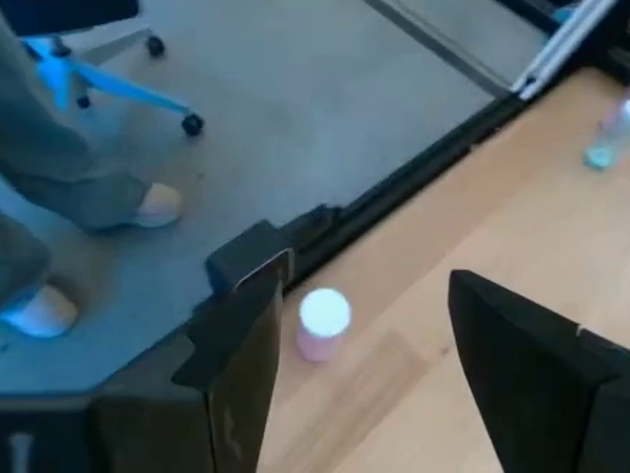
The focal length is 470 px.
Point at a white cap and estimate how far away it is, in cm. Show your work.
Position in the image: (324, 304)
Endpoints: (300, 313), (349, 313)
Apparent span = 349 - 300 = 49 px
Physical span ≈ 2.6 cm
Depth = focal length * physical span / apparent span = 470 * 2.6 / 49 = 24.9 cm
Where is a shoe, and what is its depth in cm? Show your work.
Position in the image: (43, 318)
Endpoints: (30, 300), (54, 336)
Apparent span = sqrt((54 - 30)^2 + (336 - 300)^2) = 43 px
Physical span ≈ 9.8 cm
Depth = focal length * physical span / apparent span = 470 * 9.8 / 43 = 107.1 cm
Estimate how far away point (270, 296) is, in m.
0.09
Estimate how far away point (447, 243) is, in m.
0.35
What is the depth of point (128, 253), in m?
1.20
